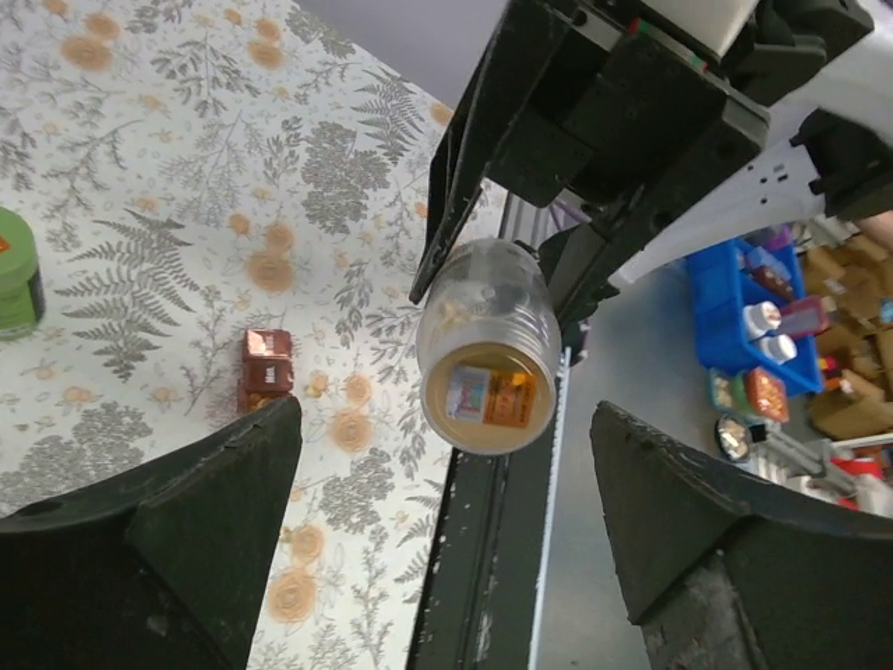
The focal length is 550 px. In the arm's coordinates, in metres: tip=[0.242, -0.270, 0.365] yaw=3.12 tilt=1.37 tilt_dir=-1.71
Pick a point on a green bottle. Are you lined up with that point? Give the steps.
Green bottle: at (23, 306)
Where the gripper would land if lowered straight down: (212, 542)
Gap right in the image: about -0.158 m
Gap up in the image: about 0.134 m
Image right, in the arm's axes = (cos(yaw), sin(yaw)) = (cos(3.12), sin(3.12)) = (-1.000, 0.022)
Image up, in the arm's axes = (-sin(yaw), cos(yaw)) = (-0.022, -1.000)
Move = gap right * image right + gap up * image up = -0.158 * (-1.000, 0.022) + 0.134 * (-0.022, -1.000) = (0.155, -0.137) m
New position = tip + move = (0.242, -0.270) + (0.155, -0.137) = (0.397, -0.407) m
Length of the move = sqrt(0.155^2 + (-0.137)^2) = 0.207 m
Lined up (within 0.02 m)? 0.207 >= 0.02, so no
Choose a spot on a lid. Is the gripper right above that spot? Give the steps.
Lid: at (17, 237)
Where the gripper would land if lowered straight down: (212, 542)
Gap right in the image: about -0.162 m
Gap up in the image: about 0.154 m
Image right, in the arm's axes = (cos(yaw), sin(yaw)) = (cos(3.12), sin(3.12)) = (-1.000, 0.022)
Image up, in the arm's axes = (-sin(yaw), cos(yaw)) = (-0.022, -1.000)
Move = gap right * image right + gap up * image up = -0.162 * (-1.000, 0.022) + 0.154 * (-0.022, -1.000) = (0.159, -0.158) m
New position = tip + move = (0.242, -0.270) + (0.159, -0.158) = (0.401, -0.428) m
Length of the move = sqrt(0.159^2 + (-0.158)^2) = 0.224 m
Lined up (within 0.02 m)? 0.224 >= 0.02, so no
